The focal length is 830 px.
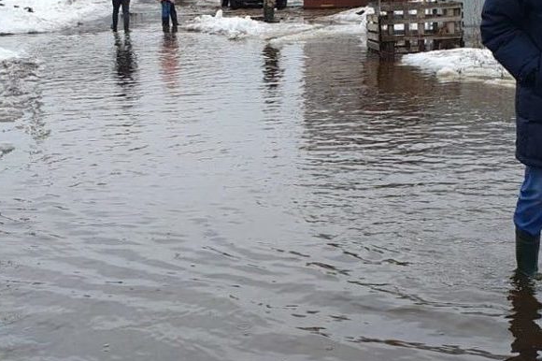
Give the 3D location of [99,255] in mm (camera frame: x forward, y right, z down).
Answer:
(5045, -1040, 454)

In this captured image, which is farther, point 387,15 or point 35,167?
point 387,15

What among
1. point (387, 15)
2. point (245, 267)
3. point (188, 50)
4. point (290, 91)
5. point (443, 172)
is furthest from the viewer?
point (188, 50)

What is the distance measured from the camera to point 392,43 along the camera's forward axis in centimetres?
1420

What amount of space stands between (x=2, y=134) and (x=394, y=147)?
4.11 metres

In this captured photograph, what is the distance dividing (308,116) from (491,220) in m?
3.99

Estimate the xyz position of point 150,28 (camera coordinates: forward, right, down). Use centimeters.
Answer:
(2186, -319, -404)

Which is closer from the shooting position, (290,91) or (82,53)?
(290,91)

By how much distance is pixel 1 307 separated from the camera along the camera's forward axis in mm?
4323

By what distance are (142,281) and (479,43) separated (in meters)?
11.4

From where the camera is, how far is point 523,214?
172 inches

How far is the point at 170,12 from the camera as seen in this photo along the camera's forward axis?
2046 centimetres

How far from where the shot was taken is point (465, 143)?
7.68m

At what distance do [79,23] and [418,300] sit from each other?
2220 cm

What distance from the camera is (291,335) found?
3.97m

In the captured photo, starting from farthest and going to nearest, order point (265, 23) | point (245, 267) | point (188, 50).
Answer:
point (265, 23)
point (188, 50)
point (245, 267)

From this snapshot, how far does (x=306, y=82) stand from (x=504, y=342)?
8106 millimetres

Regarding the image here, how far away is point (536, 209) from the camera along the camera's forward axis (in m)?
4.29

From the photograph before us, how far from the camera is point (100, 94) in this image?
36.6 feet

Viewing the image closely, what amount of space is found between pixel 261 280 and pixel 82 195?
7.23 ft

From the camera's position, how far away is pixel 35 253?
5082mm

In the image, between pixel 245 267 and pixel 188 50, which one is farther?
pixel 188 50

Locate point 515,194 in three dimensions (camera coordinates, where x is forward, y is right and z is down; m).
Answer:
(6.00, 1.75, 0.10)
